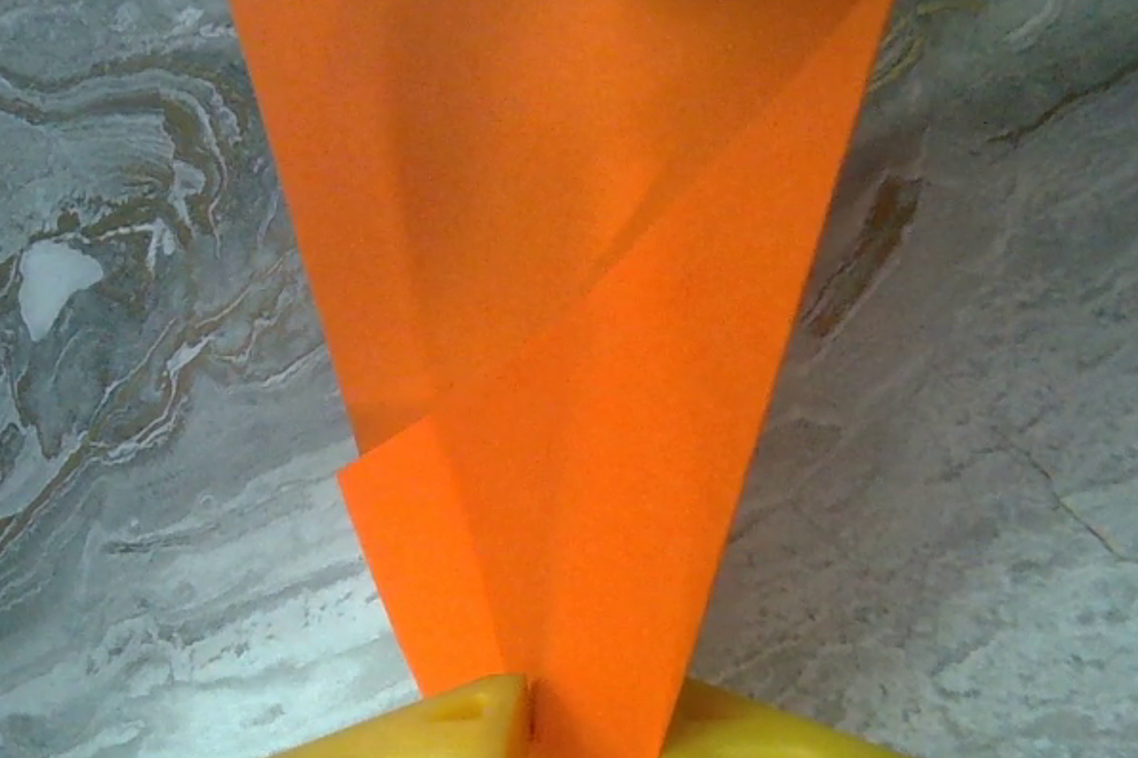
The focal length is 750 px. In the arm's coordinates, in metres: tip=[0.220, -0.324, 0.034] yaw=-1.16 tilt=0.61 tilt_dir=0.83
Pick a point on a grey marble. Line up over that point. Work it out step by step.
Grey marble: at (944, 583)
Spot straight below the gripper: (576, 714)
Offset right in the image: about 0.045 m
Offset up in the image: about 0.015 m
Image right, in the arm's axes = (cos(yaw), sin(yaw)) = (cos(-1.16), sin(-1.16)) = (0.399, -0.917)
Image up, in the arm's axes = (-sin(yaw), cos(yaw)) = (0.917, 0.399)
Move = offset right * image right + offset up * image up = 0.045 * (0.399, -0.917) + 0.015 * (0.917, 0.399) = (0.032, -0.035) m
Target = tip + move = (0.220, -0.324) + (0.032, -0.035) = (0.252, -0.359) m
Distance to move = sqrt(0.032^2 + (-0.035)^2) = 0.047 m
Already lined up (within 0.02 m)? 0.047 >= 0.02, so no
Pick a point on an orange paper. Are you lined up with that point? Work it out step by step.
Orange paper: at (559, 179)
Spot straight below the gripper: (576, 714)
Offset right in the image: about -0.004 m
Offset up in the image: about 0.074 m
Image right, in the arm's axes = (cos(yaw), sin(yaw)) = (cos(-1.16), sin(-1.16)) = (0.399, -0.917)
Image up, in the arm's axes = (-sin(yaw), cos(yaw)) = (0.917, 0.399)
Move = offset right * image right + offset up * image up = -0.004 * (0.399, -0.917) + 0.074 * (0.917, 0.399) = (0.066, 0.033) m
Target = tip + move = (0.220, -0.324) + (0.066, 0.033) = (0.286, -0.291) m
Distance to move = sqrt(0.066^2 + 0.033^2) = 0.074 m
Lined up (within 0.02 m)? 0.074 >= 0.02, so no
